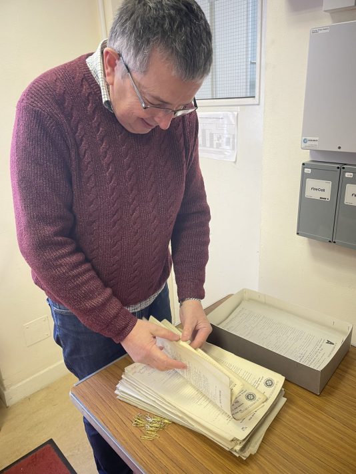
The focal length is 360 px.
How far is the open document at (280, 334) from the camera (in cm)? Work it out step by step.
Edges: (231, 313), (334, 354)
Actual span ≈ 33.4 cm
Span in the image = √((334 - 231)² + (354 - 313)²) = 111 px
Distance = focal length × actual span / span in the image = 360 × 33.4 / 111 = 108.3 cm
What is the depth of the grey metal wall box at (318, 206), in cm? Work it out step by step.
Edges: (322, 162), (313, 239)
Actual span ≈ 23.6 cm
Span in the image = √((322 - 313)² + (239 - 162)²) = 78 px
Distance = focal length × actual span / span in the image = 360 × 23.6 / 78 = 108.9 cm
